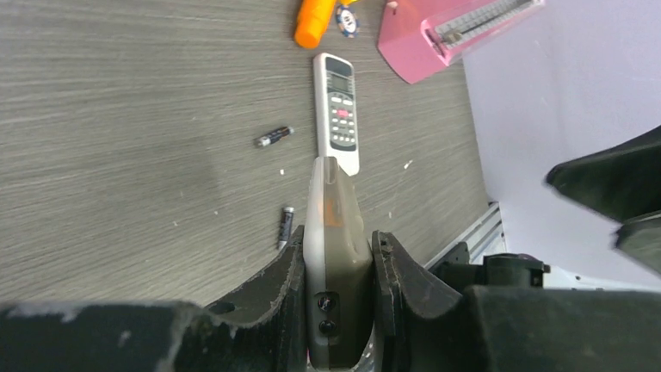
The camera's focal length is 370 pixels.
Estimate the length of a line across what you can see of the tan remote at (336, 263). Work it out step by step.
Actual size: about 2.0 cm
Edges: (303, 265), (372, 261)
Size in pixels = sqrt((372 - 303)^2 + (265 - 261)^2) = 69 px
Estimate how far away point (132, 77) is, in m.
0.266
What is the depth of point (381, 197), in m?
0.489
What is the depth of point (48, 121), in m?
0.227
